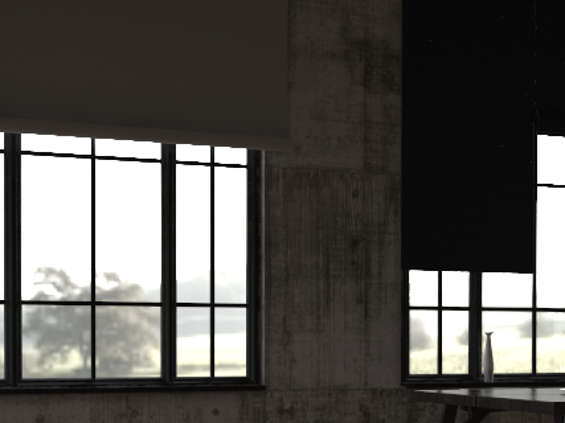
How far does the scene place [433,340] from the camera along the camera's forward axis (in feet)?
30.6

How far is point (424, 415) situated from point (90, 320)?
8.96ft

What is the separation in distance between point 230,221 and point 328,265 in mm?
819

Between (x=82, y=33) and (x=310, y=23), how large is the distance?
5.74 feet

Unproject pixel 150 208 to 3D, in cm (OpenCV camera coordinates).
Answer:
(-95, -2, 856)

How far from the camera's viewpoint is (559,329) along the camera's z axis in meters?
9.77

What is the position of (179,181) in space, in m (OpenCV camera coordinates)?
(-0.75, -0.21, 8.67)

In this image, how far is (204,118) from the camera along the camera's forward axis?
28.3 ft

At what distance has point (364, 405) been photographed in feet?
29.3

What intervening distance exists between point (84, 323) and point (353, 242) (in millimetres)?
2158

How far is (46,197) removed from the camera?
27.2 ft

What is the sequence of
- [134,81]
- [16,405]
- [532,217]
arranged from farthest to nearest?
[532,217], [134,81], [16,405]

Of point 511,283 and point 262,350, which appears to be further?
point 511,283

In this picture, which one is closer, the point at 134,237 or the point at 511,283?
the point at 134,237

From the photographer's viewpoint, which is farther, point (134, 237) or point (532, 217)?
point (532, 217)

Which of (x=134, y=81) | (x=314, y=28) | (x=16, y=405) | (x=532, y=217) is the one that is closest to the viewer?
(x=16, y=405)

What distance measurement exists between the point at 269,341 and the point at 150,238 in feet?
3.81

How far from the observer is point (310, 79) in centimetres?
902

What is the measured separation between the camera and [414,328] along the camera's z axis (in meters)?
9.26

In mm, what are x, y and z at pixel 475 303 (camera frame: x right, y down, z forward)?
(1564, 742, 9460)

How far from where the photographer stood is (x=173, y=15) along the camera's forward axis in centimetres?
864

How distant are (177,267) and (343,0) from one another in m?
2.42

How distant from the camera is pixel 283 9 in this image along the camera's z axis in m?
8.96
